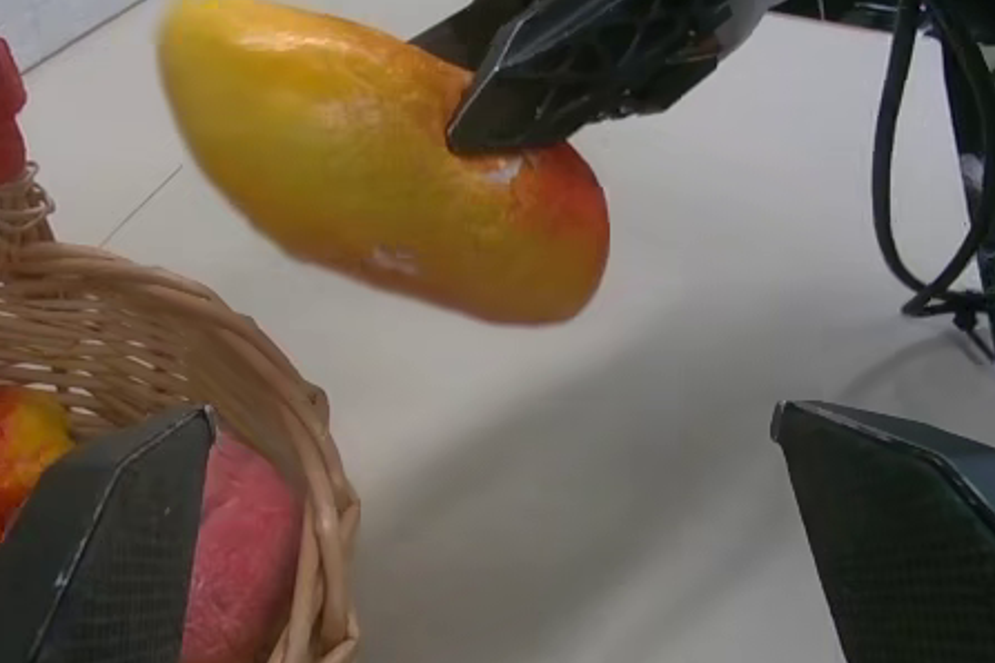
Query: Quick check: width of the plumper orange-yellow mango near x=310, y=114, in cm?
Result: About 4.7 centimeters across.
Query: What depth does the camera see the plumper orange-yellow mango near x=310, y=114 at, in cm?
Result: It's 16.6 centimeters away.
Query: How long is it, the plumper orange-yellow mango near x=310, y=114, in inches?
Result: Best guess, 4.1 inches.
